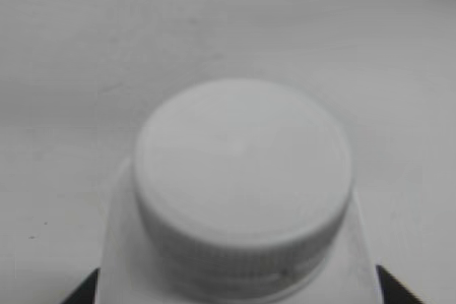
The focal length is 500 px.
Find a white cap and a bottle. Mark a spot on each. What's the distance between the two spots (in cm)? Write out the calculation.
White cap: pixel (242, 163), depth ≈ 8.2 cm
Bottle: pixel (240, 303), depth ≈ 8.4 cm
Offset across the image ≈ 2.3 cm
Depth offset = 8.4 - 8.2 = 0.2 cm
Straight-line distance = √(offset across the image² + depth offset²) = √(2.3² + 0.2²) = 2.3 cm
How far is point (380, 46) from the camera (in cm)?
26.7
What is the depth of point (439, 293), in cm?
18.4
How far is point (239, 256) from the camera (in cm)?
7.5
